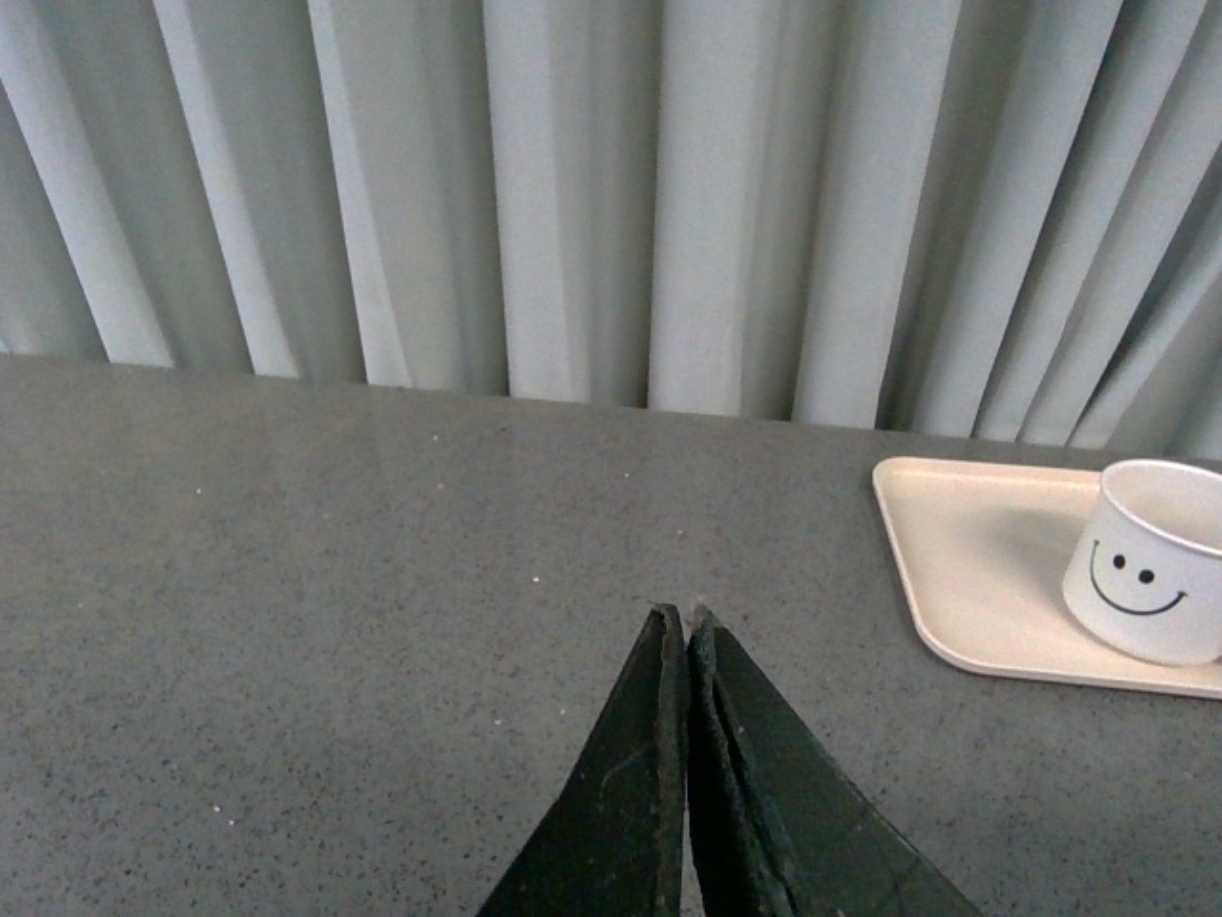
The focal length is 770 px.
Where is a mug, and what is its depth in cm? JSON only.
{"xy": [1142, 577], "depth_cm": 40.6}
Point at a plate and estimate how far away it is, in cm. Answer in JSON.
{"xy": [982, 535], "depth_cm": 52.8}
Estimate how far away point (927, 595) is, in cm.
47.4
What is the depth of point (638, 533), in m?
0.524
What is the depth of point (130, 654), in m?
0.418
